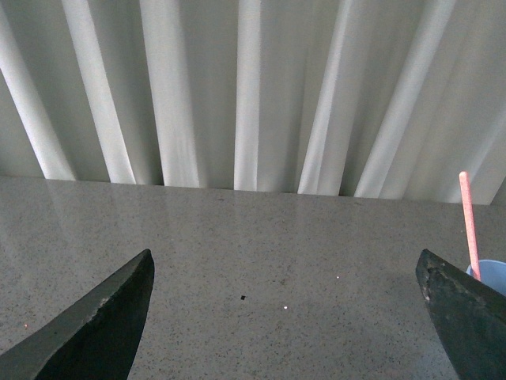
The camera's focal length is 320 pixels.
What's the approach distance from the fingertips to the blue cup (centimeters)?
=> 19.0 cm
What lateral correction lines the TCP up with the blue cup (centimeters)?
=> right 26.8 cm
